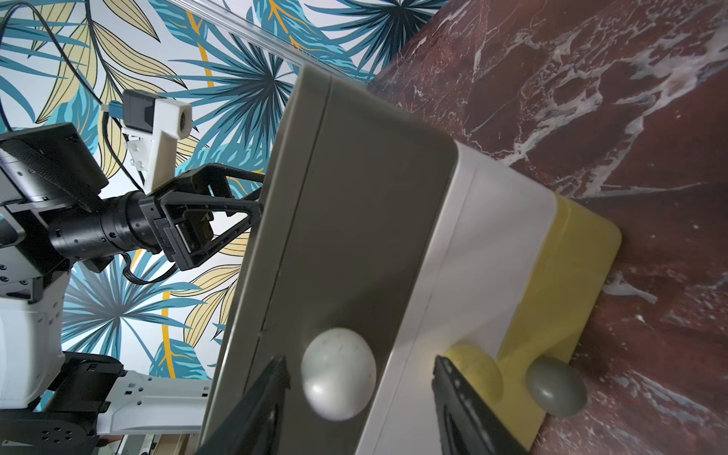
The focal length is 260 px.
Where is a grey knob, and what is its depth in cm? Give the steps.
Position in the image: (554, 384)
Edges: (537, 403), (574, 369)
Size in pixels = √((574 - 537)² + (403 - 369)²) = 50 px
True size ≈ 2.8 cm
Depth = focal length × true size / size in pixels = 260 × 2.8 / 50 = 14.6 cm
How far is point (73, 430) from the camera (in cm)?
34.0
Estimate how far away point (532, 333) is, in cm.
15.3
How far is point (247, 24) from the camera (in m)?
0.696
